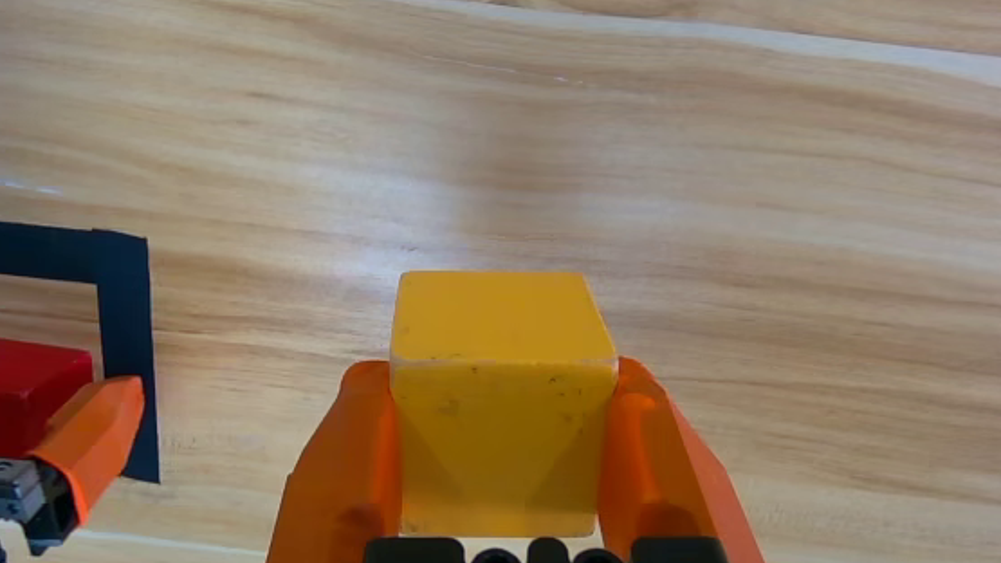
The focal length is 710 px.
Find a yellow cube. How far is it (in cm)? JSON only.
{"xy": [505, 367], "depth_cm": 12.3}
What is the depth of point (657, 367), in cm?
25.8
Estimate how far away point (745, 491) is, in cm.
27.5
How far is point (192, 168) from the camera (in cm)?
23.9
